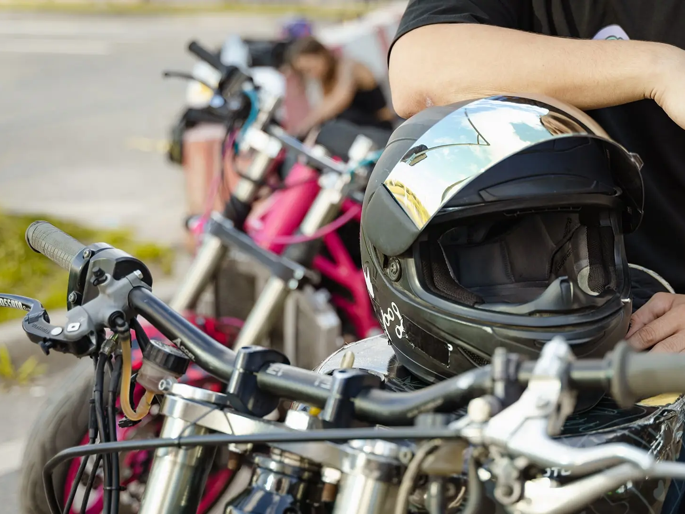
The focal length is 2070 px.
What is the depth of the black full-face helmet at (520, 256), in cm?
217.1
